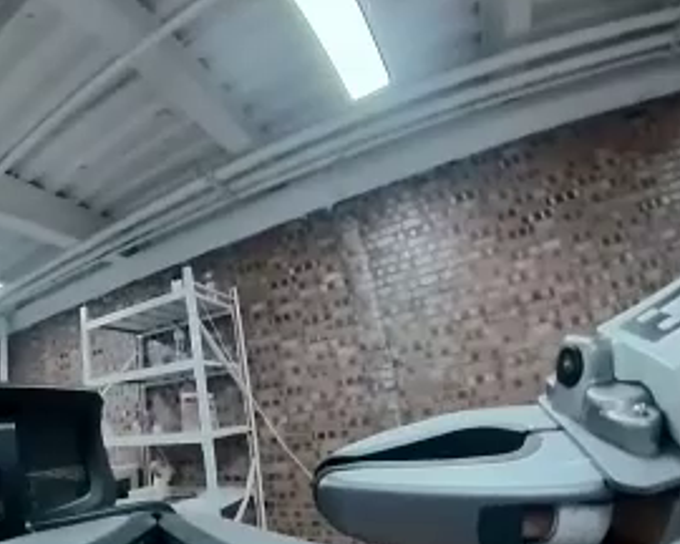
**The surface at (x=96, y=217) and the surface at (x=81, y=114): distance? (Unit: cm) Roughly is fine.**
128 cm

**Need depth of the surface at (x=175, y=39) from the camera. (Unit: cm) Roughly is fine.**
183 cm

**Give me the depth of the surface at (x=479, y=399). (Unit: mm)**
2326 mm

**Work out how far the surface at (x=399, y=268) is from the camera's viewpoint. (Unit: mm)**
2633 mm

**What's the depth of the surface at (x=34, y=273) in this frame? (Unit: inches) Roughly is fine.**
111 in

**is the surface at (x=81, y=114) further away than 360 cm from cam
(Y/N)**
N

